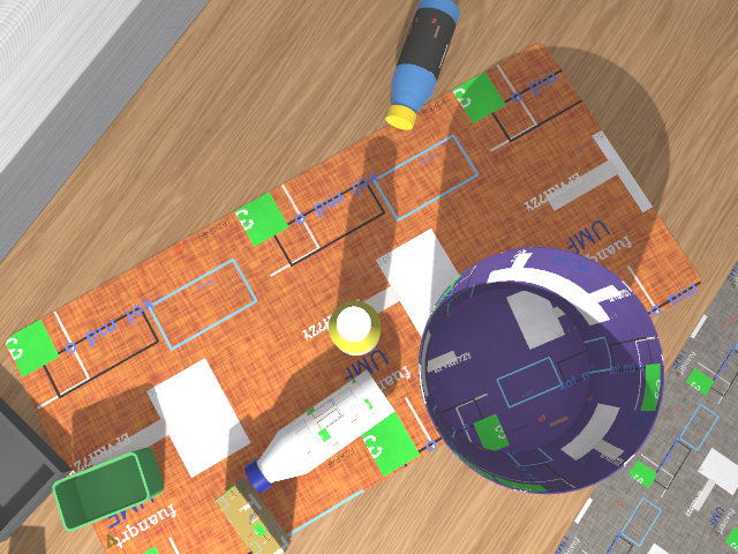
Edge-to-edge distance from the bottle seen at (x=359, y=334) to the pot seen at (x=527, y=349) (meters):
0.039
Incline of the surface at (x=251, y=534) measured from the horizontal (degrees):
0
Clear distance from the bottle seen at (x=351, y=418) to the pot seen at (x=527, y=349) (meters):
0.034
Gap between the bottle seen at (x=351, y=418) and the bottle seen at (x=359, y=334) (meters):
0.016
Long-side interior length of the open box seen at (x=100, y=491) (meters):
0.079
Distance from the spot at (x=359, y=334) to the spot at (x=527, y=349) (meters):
0.204
